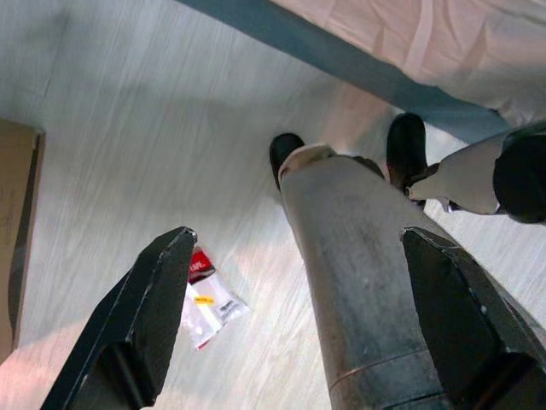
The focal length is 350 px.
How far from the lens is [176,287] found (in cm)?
9.5

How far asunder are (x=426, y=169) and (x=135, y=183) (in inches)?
19.88

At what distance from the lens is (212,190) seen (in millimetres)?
630

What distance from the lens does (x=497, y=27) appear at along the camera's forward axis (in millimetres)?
287

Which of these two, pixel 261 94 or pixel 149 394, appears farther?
pixel 261 94

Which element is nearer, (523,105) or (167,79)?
(523,105)

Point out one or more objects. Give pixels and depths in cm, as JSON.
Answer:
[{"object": "brown box", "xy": [17, 231], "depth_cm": 57.7}]

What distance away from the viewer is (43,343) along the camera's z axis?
2.211ft

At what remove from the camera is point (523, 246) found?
735 millimetres

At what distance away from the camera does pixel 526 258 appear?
745 mm

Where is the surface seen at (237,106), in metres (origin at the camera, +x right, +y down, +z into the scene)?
(-0.068, -0.171, 0.601)

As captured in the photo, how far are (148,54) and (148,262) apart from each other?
1.909 feet

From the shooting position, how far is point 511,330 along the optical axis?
6.8 centimetres

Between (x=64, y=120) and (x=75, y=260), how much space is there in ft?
0.823

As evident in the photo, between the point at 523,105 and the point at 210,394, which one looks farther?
the point at 210,394

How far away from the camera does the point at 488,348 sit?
0.068m

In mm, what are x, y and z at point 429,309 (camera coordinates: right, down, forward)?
(41, 28, 93)

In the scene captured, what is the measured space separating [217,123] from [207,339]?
41.5 centimetres
